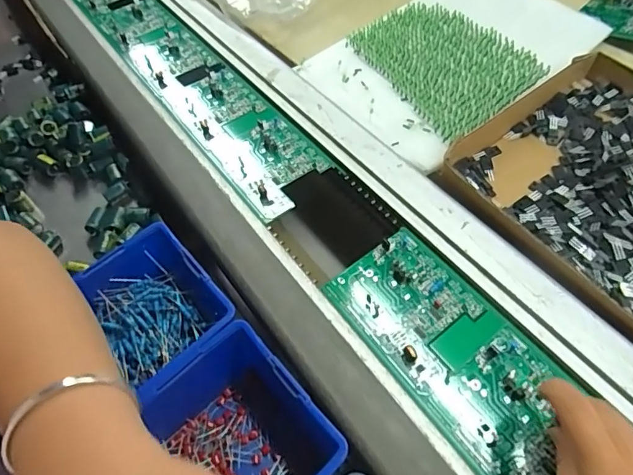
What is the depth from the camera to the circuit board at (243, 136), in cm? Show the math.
Edge pixels: (130, 43), (293, 206)
Real span across the line of sight ~ 25.8 cm
Span in pixels = sqrt((293 - 130)**2 + (206 - 43)**2) = 231 px
Focal length ~ 470 px
Depth = focal length * real span / span in pixels = 470 * 25.8 / 231 = 52.5 cm
